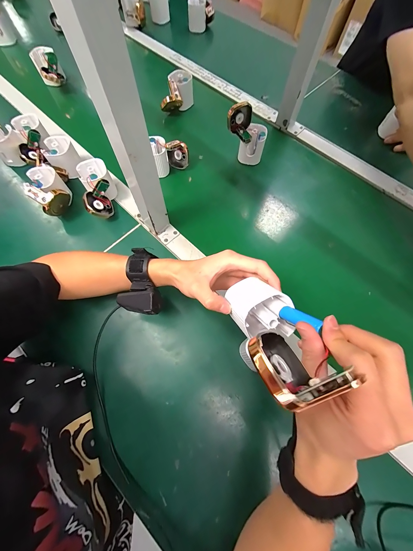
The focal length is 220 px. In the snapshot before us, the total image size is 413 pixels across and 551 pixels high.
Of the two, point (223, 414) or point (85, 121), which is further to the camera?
point (85, 121)

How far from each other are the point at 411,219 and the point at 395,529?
0.534 m

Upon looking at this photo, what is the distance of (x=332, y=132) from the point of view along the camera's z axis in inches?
25.52

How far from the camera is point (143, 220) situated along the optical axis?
0.464 metres

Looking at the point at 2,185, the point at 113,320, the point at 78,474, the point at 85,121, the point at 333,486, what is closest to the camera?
the point at 333,486

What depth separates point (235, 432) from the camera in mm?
329

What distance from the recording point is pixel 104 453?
0.312 metres

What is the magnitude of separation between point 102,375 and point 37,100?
1.115 m

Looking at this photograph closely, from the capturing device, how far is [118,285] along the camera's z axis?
1.116 feet

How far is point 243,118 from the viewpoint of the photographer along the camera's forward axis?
0.465 metres

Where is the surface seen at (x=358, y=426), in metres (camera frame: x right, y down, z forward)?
(0.096, 0.096, 0.140)

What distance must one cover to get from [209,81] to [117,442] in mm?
896

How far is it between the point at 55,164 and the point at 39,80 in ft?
2.112

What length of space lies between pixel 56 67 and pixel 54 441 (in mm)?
881

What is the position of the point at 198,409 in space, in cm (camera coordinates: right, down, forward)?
(-1.2, 20.6, 34.0)

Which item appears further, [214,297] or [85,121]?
[85,121]

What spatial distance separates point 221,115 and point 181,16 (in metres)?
0.476

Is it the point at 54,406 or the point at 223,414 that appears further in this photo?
the point at 223,414

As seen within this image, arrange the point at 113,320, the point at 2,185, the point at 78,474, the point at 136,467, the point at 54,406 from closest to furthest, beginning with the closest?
the point at 78,474
the point at 54,406
the point at 136,467
the point at 113,320
the point at 2,185

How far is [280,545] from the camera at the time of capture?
208mm

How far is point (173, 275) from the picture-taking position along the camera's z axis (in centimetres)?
29.4

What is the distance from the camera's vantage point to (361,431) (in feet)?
0.455

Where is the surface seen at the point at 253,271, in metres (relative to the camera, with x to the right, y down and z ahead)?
(0.056, -0.005, 0.260)
